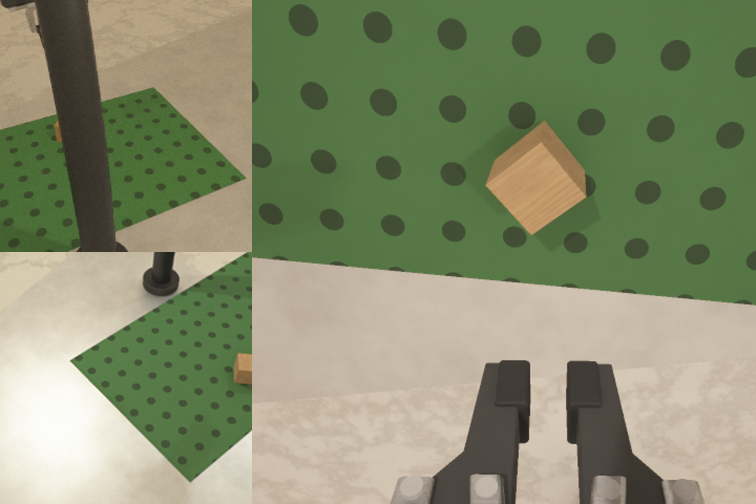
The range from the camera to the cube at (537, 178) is 12.2 in.
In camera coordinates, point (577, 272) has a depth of 15.5 in.
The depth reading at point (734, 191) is 13.6 in.
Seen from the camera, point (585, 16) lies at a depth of 11.9 in.
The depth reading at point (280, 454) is 63.5 in.
